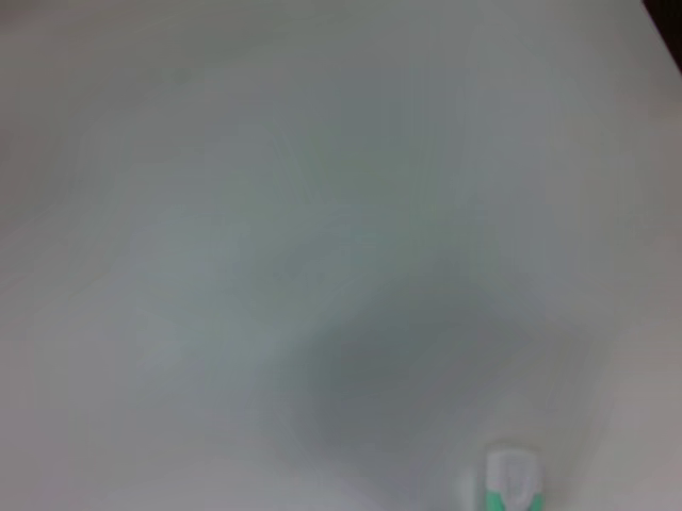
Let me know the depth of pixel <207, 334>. 19.3 centimetres
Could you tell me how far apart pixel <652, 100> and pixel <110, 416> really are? 18.9 centimetres
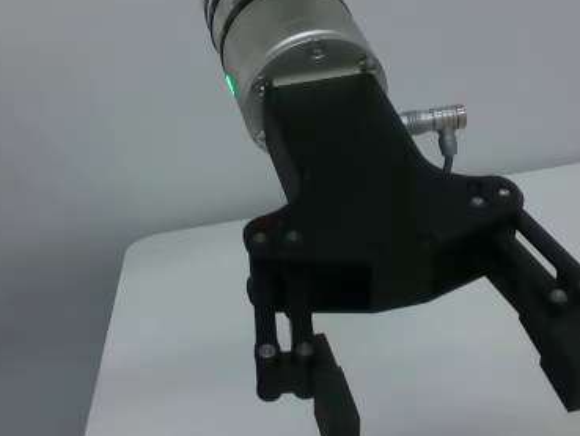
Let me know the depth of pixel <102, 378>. 60.9 centimetres
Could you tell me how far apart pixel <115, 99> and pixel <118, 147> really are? 4.1 centimetres
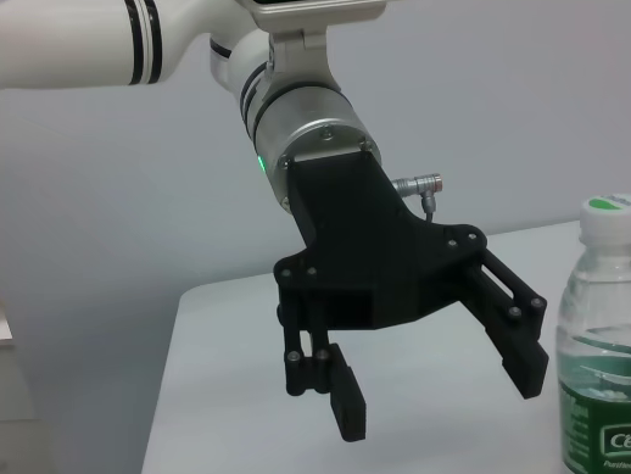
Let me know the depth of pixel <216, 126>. 78.5 centimetres
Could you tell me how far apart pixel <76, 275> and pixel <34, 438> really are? 53.6 centimetres
